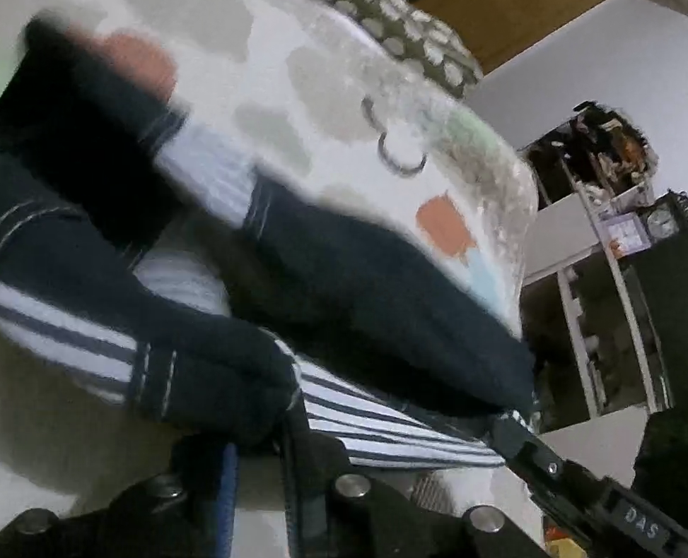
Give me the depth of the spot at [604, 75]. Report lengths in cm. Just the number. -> 229.4
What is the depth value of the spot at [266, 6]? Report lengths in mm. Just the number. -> 383
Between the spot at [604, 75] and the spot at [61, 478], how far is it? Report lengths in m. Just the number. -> 3.209
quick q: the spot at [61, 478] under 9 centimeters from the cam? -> No
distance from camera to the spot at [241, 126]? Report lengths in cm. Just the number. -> 27.7
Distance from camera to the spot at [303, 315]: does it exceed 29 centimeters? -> No
